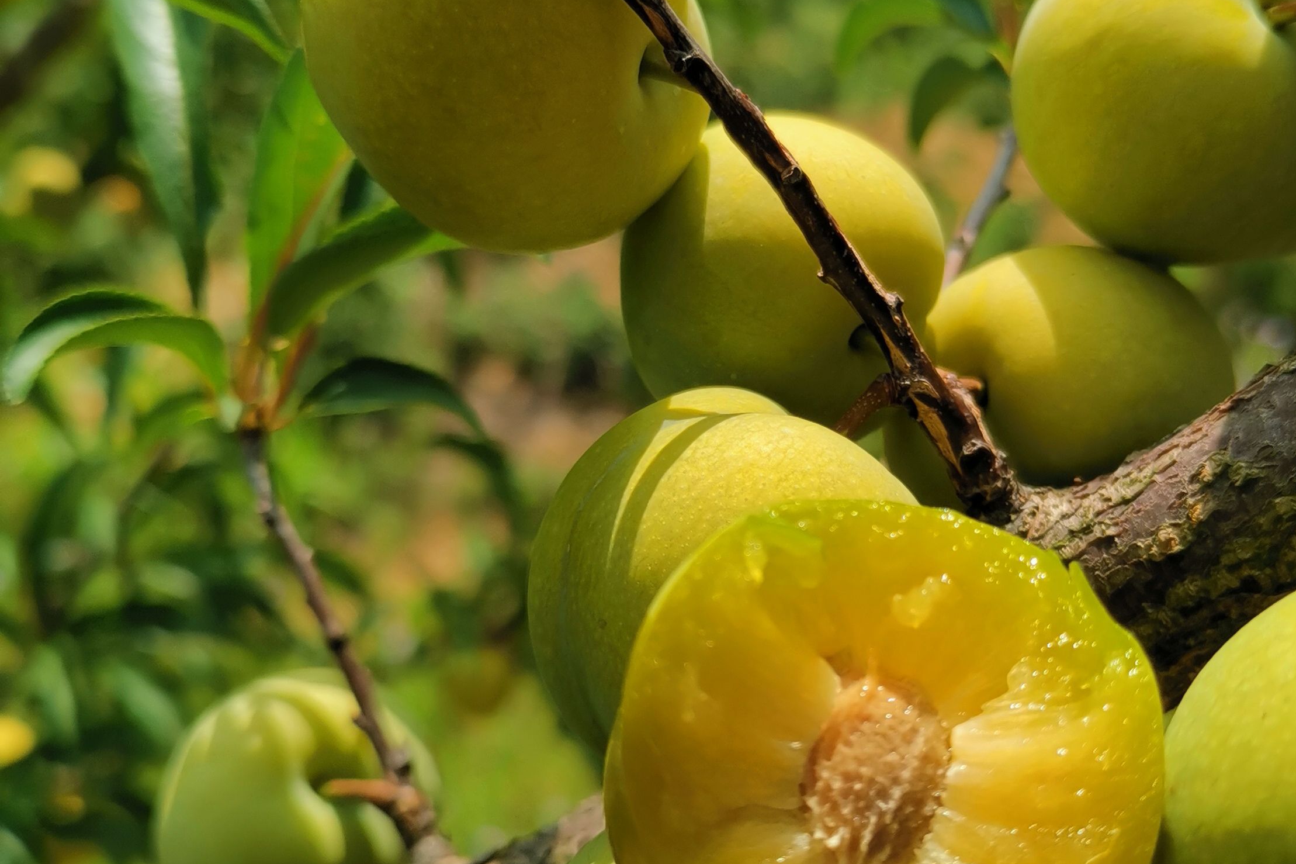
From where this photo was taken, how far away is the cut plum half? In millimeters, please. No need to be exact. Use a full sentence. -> The camera sees the cut plum half at a depth of 183 mm.
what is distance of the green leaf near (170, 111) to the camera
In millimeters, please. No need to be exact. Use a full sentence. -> The z-distance from the camera to the green leaf near (170, 111) is 294 mm.
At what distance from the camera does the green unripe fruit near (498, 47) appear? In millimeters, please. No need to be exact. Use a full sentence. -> Along the camera's viewing axis, the green unripe fruit near (498, 47) is 212 mm out.
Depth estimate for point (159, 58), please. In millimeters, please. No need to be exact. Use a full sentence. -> The range from the camera to point (159, 58) is 292 mm.
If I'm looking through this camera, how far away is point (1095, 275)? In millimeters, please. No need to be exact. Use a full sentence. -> The scene depth at point (1095, 275) is 254 mm.
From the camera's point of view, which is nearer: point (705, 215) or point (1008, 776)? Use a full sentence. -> For point (705, 215) versus point (1008, 776), closer to the camera is point (1008, 776).
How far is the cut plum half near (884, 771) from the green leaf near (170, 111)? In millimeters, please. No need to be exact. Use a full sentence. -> The real-world distance between the cut plum half near (884, 771) and the green leaf near (170, 111) is approximately 170 mm.
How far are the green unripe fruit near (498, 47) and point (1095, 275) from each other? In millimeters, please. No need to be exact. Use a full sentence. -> The real-world distance between the green unripe fruit near (498, 47) and point (1095, 275) is approximately 84 mm.
